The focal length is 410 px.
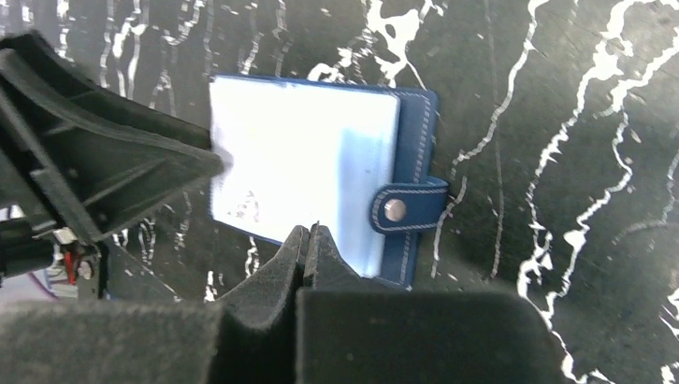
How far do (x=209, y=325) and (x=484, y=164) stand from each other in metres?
0.17

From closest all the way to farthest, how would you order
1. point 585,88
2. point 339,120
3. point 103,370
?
1. point 103,370
2. point 585,88
3. point 339,120

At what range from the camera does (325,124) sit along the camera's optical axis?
0.21 metres

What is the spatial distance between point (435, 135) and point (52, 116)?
0.18m

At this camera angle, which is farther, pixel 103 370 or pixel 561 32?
pixel 561 32

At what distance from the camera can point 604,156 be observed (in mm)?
159

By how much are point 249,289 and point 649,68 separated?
159 millimetres

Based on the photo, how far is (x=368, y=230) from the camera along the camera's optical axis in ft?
0.69

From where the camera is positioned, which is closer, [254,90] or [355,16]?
[355,16]

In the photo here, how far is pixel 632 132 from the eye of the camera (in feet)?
0.50

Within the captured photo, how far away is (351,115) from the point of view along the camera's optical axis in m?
0.20

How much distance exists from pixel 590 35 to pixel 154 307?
0.590 feet

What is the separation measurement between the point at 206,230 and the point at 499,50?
23.4cm

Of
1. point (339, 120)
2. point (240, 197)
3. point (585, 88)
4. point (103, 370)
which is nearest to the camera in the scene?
point (103, 370)

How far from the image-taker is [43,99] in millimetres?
180

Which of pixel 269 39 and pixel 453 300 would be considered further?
pixel 269 39

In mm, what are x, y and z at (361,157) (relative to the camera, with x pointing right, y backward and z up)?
(11, -204, 17)

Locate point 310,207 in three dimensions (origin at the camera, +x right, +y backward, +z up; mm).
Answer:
(-17, -229, -9)

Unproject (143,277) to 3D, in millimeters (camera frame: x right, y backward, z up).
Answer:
(-183, -374, -80)

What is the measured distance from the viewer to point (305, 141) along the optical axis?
0.734 feet

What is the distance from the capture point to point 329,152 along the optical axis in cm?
21.5

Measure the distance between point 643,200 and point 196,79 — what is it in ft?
0.88

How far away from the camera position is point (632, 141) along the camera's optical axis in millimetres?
153
